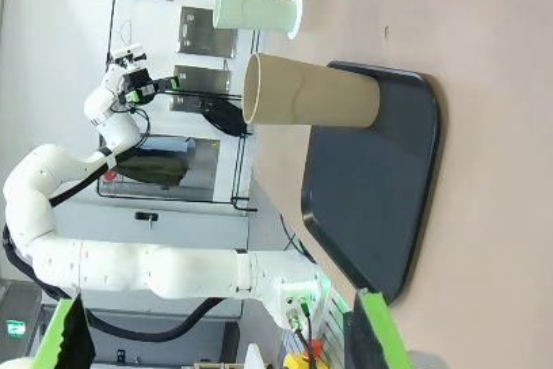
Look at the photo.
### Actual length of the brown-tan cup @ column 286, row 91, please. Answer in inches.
6.6

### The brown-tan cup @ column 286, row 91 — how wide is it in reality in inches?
2.8

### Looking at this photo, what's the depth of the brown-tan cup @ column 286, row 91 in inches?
21.5

